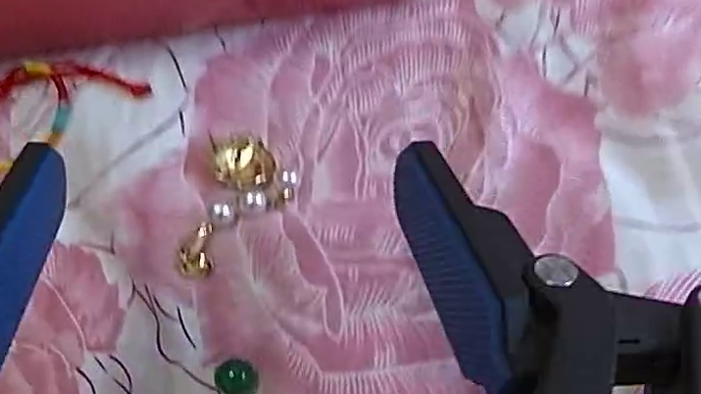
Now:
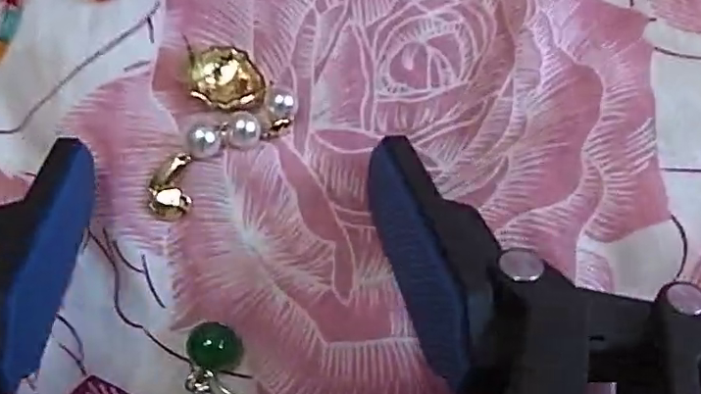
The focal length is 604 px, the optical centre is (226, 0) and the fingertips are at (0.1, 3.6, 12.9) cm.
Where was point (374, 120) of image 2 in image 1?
[366, 189]
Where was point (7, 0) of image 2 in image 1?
[58, 96]
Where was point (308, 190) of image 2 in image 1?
[306, 246]
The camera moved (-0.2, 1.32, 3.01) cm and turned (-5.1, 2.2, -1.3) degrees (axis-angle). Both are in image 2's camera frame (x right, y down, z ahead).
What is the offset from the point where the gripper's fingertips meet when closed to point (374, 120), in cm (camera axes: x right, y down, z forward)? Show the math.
Same point in image 1: (366, 189)
Lens distortion: too large to triangulate
Depth by eye ~ 11.8 cm
Right of the camera = (x - centre x) * depth / focal length = (374 - 226) * 11.8 / 604 = 2.9 cm
Down from the camera = (y - centre y) * depth / focal length = (120 - 0) * 11.8 / 604 = 2.3 cm
From the fingertips = (right, down, depth) - fingertips = (2.9, 2.3, 11.8) - (0.1, 3.6, 12.9) = (2.8, -1.3, -1.1) cm
Is that point where the fingertips would close? maybe
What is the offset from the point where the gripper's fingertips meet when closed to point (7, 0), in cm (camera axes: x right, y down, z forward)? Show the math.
Same point in image 1: (58, 96)
Lens distortion: too large to triangulate
Depth by eye ~ 15.9 cm
Right of the camera ~ -6.0 cm
Down from the camera ~ 0.0 cm
From the fingertips = (right, down, depth) - fingertips = (-6.0, 0.0, 15.9) - (0.1, 3.6, 12.9) = (-6.1, -3.6, 3.0) cm
Is that point where the fingertips would close? no
